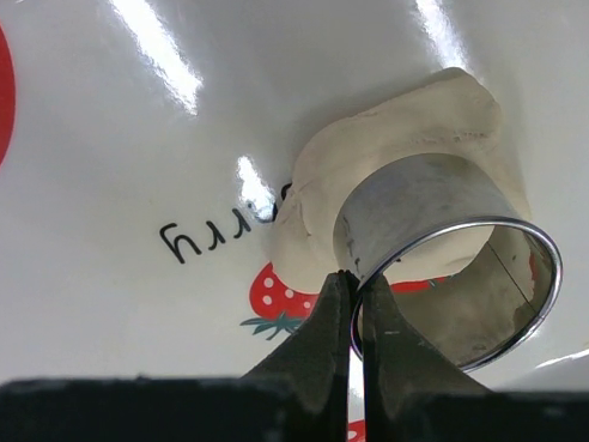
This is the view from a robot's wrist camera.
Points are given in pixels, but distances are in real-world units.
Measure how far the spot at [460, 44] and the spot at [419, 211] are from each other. They're about 2.2 inches apart.
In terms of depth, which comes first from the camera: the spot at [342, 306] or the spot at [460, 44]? Looks like the spot at [342, 306].
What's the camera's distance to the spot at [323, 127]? Its depth is about 6.4 inches.
